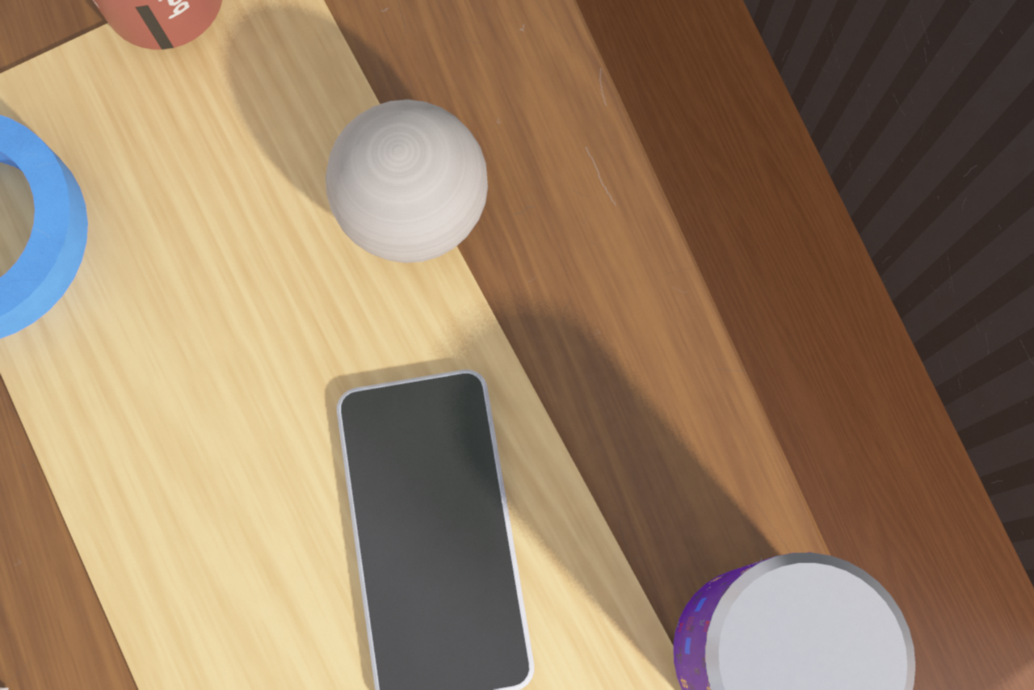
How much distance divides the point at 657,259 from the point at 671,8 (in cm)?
88.4

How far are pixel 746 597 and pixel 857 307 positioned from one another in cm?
92.5

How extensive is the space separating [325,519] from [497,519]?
0.257 ft

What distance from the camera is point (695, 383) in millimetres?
567

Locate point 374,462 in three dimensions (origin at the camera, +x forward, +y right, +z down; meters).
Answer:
(0.549, -0.064, 0.053)

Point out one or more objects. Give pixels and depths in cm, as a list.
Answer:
- phone [434,536]: 54.1 cm

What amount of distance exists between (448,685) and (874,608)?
7.46 inches

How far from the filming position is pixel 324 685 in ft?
1.756

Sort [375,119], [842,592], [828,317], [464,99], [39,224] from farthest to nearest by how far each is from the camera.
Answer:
[828,317], [464,99], [39,224], [375,119], [842,592]

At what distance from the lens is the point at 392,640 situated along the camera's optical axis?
53.1 cm

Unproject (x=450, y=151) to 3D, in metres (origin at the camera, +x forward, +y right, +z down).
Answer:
(0.522, -0.028, -0.083)

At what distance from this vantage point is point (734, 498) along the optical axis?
0.554 meters

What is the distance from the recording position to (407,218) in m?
0.520

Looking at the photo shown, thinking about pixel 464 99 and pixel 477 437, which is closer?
pixel 477 437

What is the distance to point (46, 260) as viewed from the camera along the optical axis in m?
0.556

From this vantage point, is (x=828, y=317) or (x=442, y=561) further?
(x=828, y=317)

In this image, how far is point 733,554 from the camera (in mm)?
549

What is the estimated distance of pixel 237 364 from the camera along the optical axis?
1.866 ft
